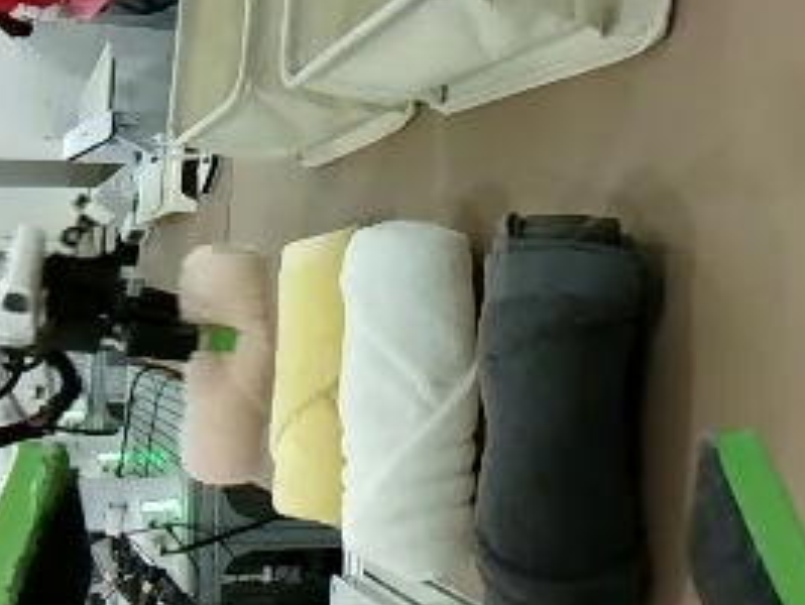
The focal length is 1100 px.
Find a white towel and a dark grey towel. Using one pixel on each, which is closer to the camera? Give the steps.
White towel: pixel (410, 382), depth ≈ 64.0 cm
Dark grey towel: pixel (558, 521), depth ≈ 47.0 cm
Compare the depths: 47.0 < 64.0
Closer: dark grey towel
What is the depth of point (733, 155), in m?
0.475
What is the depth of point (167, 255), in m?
2.769
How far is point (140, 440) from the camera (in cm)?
280.1
